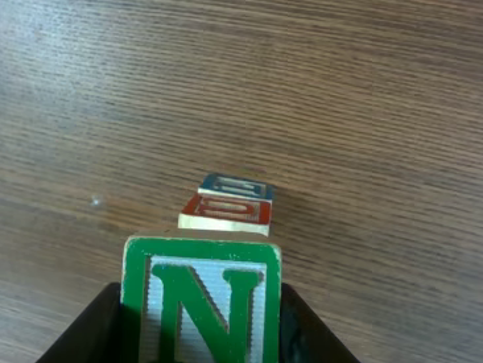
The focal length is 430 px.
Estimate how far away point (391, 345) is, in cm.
19.6
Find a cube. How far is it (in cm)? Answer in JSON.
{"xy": [201, 284], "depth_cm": 8.3}
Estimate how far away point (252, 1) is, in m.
0.19
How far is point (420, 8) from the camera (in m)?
0.18
